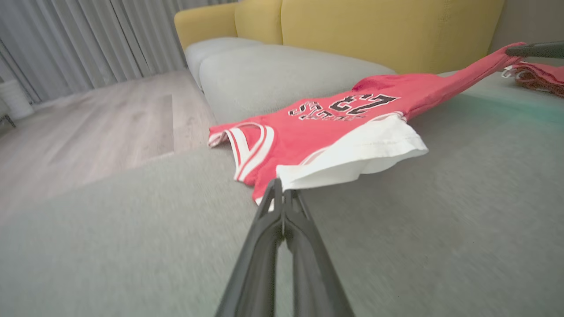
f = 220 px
Of the two, the surface at 248,176 and the surface at 183,36, which is closest to the camera?
=> The surface at 248,176
Which is closest to the camera between the surface at 221,27 and the surface at 204,155?
=> The surface at 204,155
Need the closer of the surface at 77,27 and the surface at 231,214 to the camera.
=> The surface at 231,214
What's the range from the camera to the surface at 98,43? (Unit: m) Round it.
=> 2.5 m
